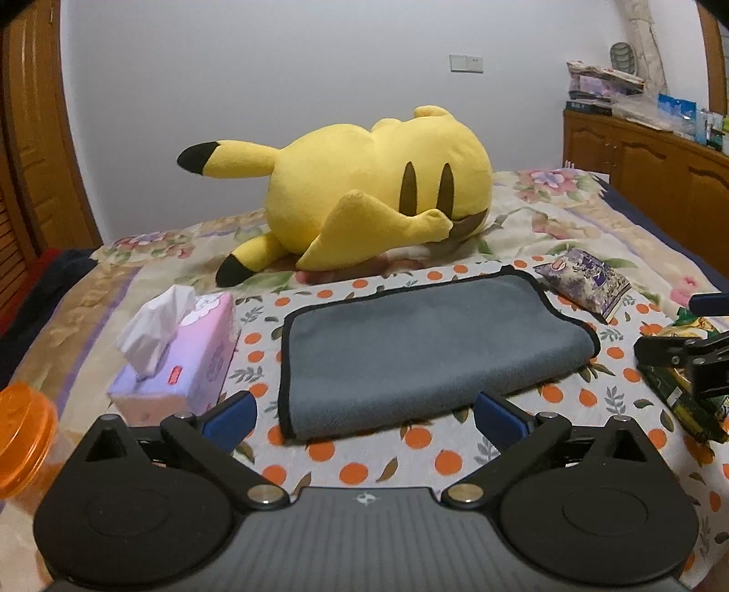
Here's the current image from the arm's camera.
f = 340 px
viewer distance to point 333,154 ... 46.9cm
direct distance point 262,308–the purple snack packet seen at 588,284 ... 42.0cm
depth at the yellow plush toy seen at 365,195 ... 41.0cm
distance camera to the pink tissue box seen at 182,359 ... 26.2cm
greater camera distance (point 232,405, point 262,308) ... Point 262,308
